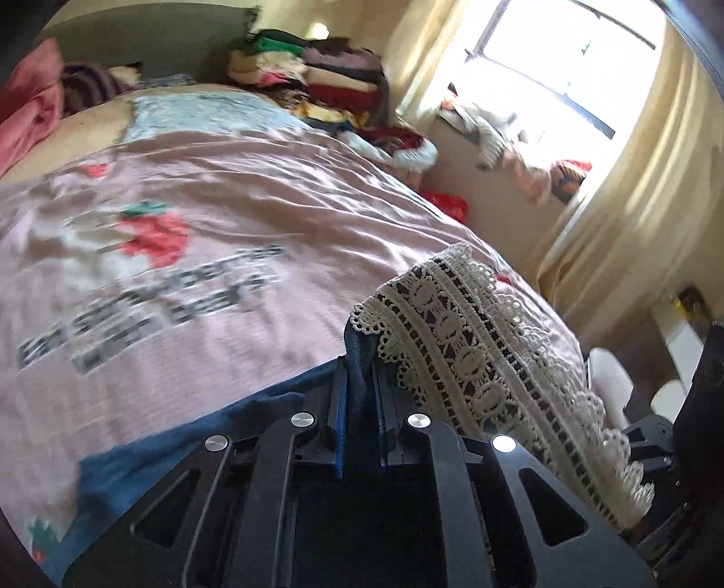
The spot at pixel 479,293 is how far from the camera? A rough figure will do. Say it as you would aloud. -> Eleven centimetres
What distance separates the spot at pixel 382,253 from the camera? A rough figure will do. Say it as you would aloud. -> Twenty-nine centimetres
For this image, is the camera closer to the spot at pixel 124,255 or not, when compared with the spot at pixel 379,138? True or false? -> True
How far is the spot at pixel 367,82 from me, looking through this camera? A rough figure will do. Say it as you would aloud. -> One hundred thirty-five centimetres
am i right that the spot at pixel 255,190 is further from camera than the spot at pixel 393,81
True or false? -> False
